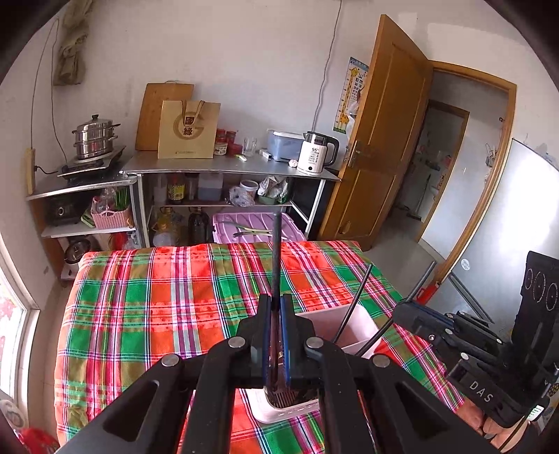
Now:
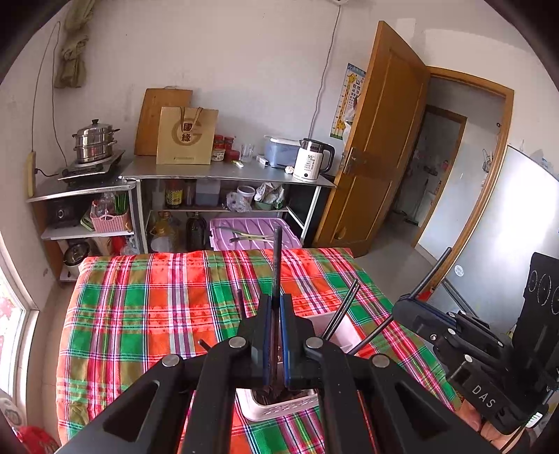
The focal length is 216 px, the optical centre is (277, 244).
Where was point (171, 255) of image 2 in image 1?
[174, 248]
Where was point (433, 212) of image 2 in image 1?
[436, 207]
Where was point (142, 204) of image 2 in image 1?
[143, 199]
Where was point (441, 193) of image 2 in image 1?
[444, 188]
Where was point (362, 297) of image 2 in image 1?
[372, 290]
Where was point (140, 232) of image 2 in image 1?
[141, 227]
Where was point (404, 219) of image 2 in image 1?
[407, 214]
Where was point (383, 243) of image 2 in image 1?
[387, 238]
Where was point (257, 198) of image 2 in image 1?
[260, 192]
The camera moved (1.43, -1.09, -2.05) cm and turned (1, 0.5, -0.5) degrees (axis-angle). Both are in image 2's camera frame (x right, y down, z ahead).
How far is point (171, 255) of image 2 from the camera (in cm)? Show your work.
Same point in image 1: (174, 248)
Lens distortion: too large to triangulate
Estimated depth ≈ 49.3 cm
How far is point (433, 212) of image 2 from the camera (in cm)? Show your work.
Same point in image 1: (436, 207)
Lens distortion: too large to triangulate
Estimated depth ≈ 229.6 cm
